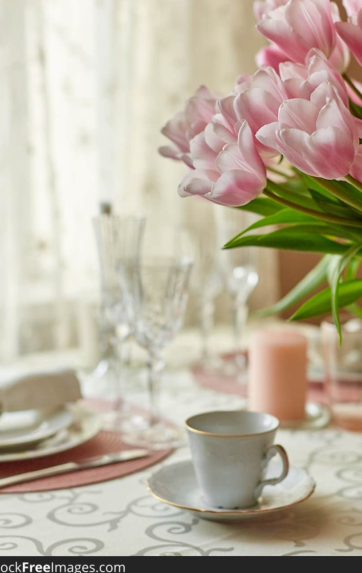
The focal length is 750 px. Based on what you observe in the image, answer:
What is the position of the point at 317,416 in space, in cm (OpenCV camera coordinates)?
(19, 18, 106)

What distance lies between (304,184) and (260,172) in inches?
7.9

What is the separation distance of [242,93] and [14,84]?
1.40 metres

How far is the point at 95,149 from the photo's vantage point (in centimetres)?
208

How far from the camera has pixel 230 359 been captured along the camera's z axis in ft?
4.75

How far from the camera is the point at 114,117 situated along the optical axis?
2.10 metres

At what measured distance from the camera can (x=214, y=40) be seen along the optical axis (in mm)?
2442

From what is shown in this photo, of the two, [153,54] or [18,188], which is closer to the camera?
[18,188]

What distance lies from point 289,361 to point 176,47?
1.50 m

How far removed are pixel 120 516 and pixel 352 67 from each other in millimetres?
2138

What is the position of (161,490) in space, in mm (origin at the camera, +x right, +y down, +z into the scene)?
(-19, 198, 729)

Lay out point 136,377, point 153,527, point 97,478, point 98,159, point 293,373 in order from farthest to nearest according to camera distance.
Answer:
1. point 98,159
2. point 136,377
3. point 293,373
4. point 97,478
5. point 153,527

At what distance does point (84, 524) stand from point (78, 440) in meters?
0.21

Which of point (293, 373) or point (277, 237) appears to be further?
point (293, 373)

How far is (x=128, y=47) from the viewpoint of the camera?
2126 millimetres

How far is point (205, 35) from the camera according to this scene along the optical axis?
2.42 meters

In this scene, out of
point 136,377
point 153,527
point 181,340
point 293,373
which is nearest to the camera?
point 153,527

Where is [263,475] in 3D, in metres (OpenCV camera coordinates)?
(0.08, 0.18, 0.71)

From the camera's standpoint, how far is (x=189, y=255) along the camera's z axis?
1414 millimetres

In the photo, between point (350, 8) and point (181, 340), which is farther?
point (181, 340)

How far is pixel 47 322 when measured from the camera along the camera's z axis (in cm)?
201

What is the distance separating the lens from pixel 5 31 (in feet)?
5.96
